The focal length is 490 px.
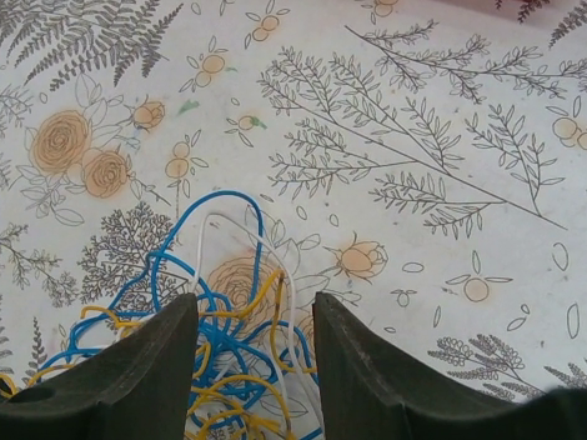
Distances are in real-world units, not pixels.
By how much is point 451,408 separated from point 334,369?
0.149ft

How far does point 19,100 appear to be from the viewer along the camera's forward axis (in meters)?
0.292

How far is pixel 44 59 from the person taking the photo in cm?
29.7

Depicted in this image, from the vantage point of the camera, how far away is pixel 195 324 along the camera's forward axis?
14.0cm

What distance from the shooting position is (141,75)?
0.898 ft

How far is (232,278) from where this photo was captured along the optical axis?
0.732 feet

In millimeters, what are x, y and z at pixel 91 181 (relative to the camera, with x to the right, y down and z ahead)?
(-109, -21, 259)

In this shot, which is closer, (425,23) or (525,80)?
(525,80)

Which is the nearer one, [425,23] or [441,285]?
[441,285]

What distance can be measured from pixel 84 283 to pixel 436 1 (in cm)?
22.1

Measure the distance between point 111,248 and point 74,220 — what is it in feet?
0.099

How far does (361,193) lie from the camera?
0.222m

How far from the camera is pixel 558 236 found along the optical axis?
0.197 meters

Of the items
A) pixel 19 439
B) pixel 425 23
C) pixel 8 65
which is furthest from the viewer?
pixel 8 65

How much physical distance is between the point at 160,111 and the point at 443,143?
0.145 m

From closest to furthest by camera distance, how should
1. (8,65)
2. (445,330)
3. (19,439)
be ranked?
(19,439) → (445,330) → (8,65)

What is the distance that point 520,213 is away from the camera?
0.667 ft

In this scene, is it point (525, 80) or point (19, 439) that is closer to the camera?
point (19, 439)

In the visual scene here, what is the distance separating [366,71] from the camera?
0.240 meters

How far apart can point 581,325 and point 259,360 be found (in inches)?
4.91

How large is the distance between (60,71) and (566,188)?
27.5 cm

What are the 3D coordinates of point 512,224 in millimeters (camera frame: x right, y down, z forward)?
(88, 2, 203)

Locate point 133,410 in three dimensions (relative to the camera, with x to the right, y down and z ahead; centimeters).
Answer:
(-2.5, 2.9, 7.3)
